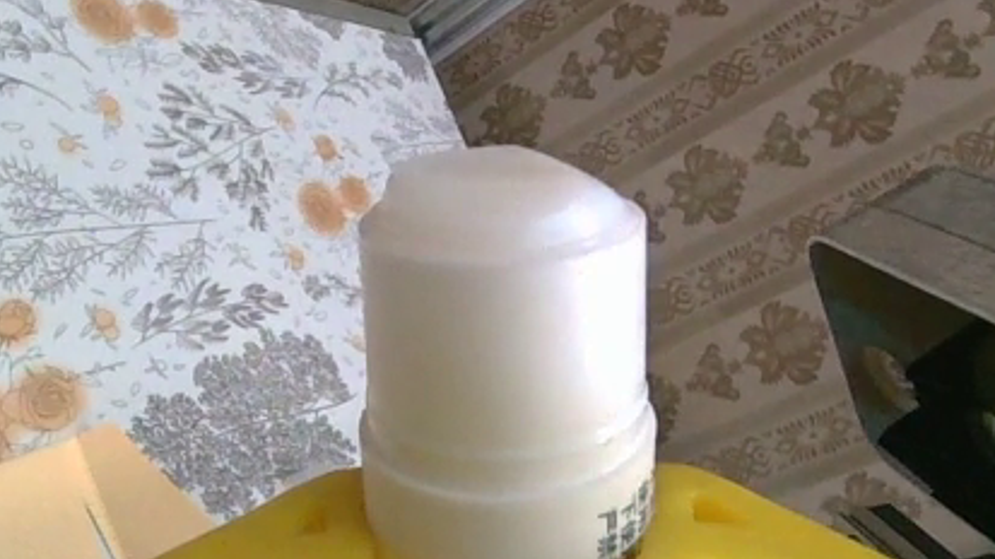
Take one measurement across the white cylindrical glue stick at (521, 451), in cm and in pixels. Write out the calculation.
Actual size ~ 2.3 cm
Opposite edges: (364, 451), (651, 451)
Size in the image = 651 - 364 = 287 px
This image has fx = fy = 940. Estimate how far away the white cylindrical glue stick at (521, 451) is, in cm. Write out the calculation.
Depth = focal length * actual size / size in the image = 940 * 2.3 / 287 = 7.5 cm
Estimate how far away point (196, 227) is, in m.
0.533
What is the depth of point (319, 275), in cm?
59.4
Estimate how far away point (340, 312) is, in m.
0.593
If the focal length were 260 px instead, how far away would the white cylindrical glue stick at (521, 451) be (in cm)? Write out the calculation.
Depth = focal length * actual size / size in the image = 260 * 2.3 / 287 = 2.1 cm
